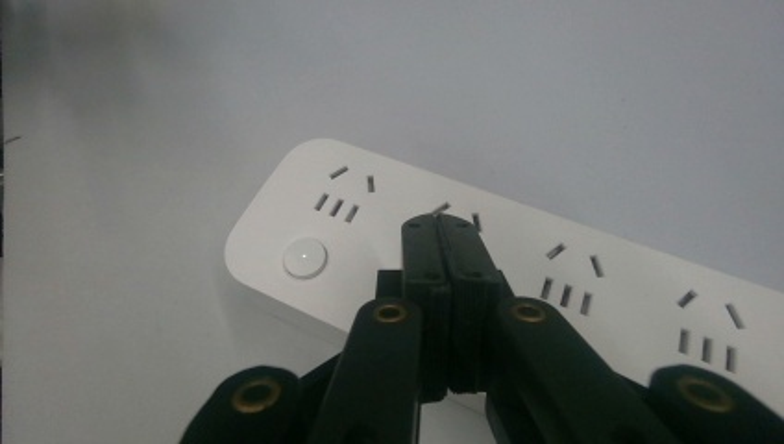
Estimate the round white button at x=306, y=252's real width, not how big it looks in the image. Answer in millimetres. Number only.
15
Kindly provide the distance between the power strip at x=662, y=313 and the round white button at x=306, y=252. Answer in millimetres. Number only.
118
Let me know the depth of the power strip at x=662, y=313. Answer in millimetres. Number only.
126
